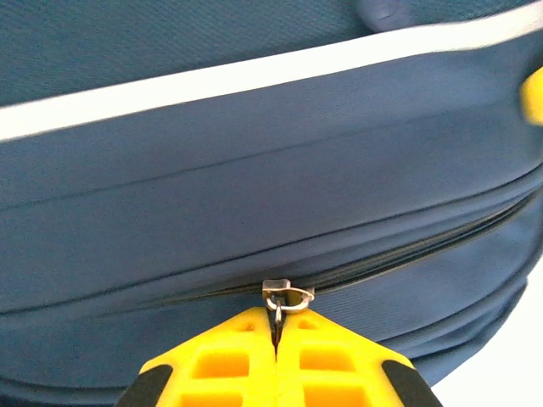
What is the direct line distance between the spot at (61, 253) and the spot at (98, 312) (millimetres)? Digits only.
22
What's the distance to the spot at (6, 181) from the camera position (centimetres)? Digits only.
7.6
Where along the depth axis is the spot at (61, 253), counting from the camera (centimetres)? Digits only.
8.7
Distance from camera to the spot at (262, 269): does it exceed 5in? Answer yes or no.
no
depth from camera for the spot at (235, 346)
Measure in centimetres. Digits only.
7.1
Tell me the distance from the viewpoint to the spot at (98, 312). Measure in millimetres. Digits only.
98
